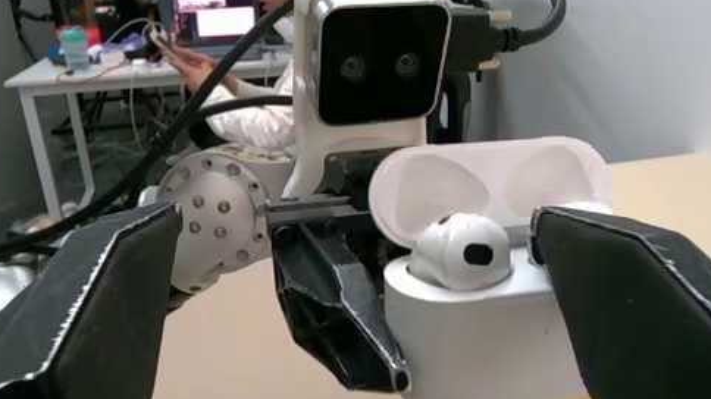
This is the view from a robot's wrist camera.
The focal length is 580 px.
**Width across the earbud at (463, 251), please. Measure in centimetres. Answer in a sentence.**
Edge to edge, the earbud at (463, 251) spans 1.9 cm.

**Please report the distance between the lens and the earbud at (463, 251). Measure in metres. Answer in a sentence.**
The depth of the earbud at (463, 251) is 0.108 m.

